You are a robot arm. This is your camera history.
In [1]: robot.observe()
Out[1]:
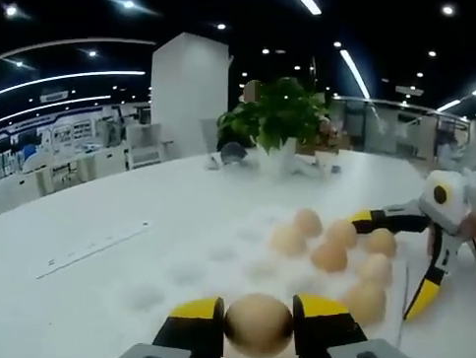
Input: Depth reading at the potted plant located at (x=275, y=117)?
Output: Approximately 608 mm.
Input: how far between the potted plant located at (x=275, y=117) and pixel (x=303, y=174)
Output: Approximately 231 mm.
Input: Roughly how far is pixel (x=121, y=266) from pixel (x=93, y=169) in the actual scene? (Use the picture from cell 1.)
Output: Approximately 2480 mm.
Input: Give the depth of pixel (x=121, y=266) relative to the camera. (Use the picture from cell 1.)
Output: Approximately 236 mm.
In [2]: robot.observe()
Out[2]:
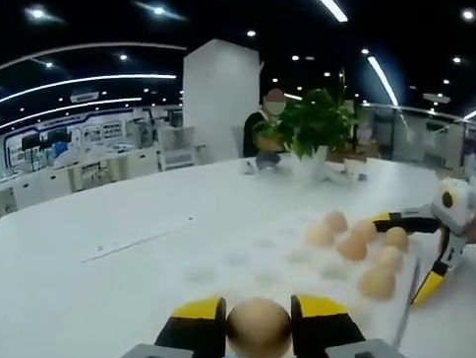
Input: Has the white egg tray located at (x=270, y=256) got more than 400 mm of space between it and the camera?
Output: No.
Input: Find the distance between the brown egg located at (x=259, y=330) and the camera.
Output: Approximately 81 mm.
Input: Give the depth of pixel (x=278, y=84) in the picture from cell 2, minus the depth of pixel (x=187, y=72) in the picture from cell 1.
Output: 1707 mm.
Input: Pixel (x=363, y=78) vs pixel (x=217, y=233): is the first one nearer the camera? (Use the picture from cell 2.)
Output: No.
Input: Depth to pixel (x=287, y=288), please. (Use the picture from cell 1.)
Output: Approximately 162 mm.
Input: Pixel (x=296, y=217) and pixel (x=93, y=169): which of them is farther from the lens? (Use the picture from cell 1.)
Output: Pixel (x=93, y=169).
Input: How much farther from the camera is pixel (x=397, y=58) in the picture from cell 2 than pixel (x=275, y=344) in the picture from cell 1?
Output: 2600 mm.
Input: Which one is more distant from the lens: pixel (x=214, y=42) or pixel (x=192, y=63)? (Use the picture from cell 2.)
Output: Pixel (x=192, y=63).
